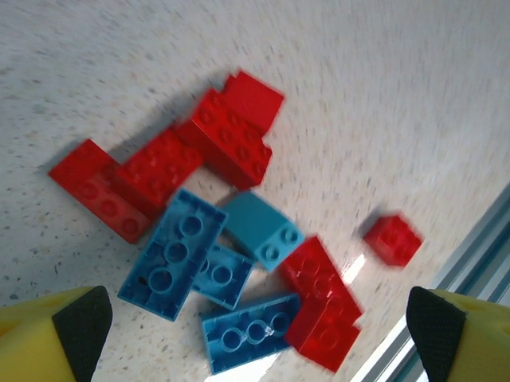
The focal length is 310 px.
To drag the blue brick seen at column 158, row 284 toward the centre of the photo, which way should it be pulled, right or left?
right
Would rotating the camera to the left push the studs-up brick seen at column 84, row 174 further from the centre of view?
no
